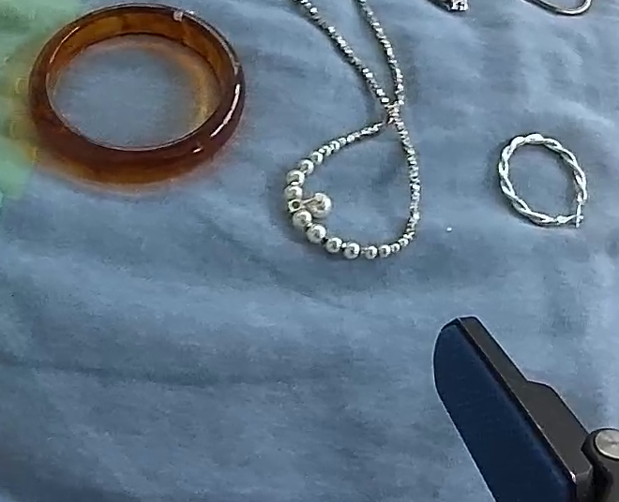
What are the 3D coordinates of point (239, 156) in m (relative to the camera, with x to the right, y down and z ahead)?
(-0.023, -0.031, 0.190)

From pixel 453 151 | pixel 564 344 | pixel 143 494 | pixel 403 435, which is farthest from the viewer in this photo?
pixel 453 151

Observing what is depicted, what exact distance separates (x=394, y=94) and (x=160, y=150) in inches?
3.73

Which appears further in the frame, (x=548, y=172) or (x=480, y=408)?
(x=548, y=172)

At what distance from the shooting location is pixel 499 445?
93 millimetres

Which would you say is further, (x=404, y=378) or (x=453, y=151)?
(x=453, y=151)

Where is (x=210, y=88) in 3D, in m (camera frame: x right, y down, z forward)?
(-0.035, -0.058, 0.198)

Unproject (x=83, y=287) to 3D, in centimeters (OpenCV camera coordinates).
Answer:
(-6.4, 1.2, 15.7)

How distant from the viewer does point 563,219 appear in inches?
8.22

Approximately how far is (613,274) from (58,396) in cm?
19.7

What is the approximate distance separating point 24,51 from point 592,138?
9.32 inches

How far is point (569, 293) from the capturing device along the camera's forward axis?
19.5 cm

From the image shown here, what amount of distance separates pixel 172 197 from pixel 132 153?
19mm

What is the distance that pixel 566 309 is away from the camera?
0.19m

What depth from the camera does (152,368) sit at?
0.501 ft

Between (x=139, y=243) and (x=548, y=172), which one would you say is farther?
(x=548, y=172)

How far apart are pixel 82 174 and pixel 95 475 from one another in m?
0.09

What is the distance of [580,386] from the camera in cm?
18.0

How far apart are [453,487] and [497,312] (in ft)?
0.19

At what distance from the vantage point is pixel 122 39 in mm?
199

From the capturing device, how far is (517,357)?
179 mm

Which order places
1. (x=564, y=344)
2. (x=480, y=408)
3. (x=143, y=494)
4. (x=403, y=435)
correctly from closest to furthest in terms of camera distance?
(x=480, y=408), (x=143, y=494), (x=403, y=435), (x=564, y=344)

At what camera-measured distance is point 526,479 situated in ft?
0.27
